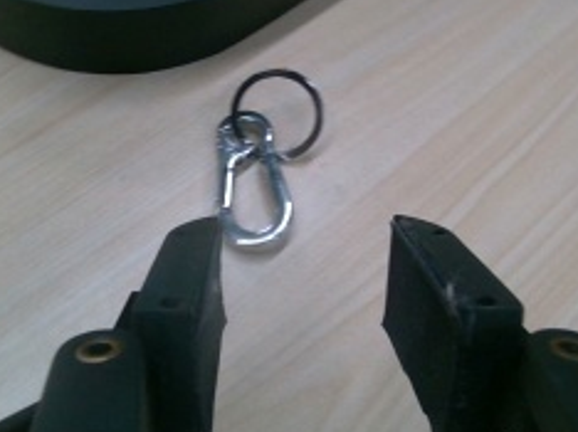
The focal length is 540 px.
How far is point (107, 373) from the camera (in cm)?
6.6
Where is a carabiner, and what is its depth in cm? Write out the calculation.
Location: (238, 151)
Edges: (223, 180), (282, 180)
Span in the image = 282 - 223 = 59 px
Physical span ≈ 1.9 cm
Depth = focal length · physical span / span in the image = 540 · 1.9 / 59 = 17.4 cm
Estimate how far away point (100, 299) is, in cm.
15.6
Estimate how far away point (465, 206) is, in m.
0.180
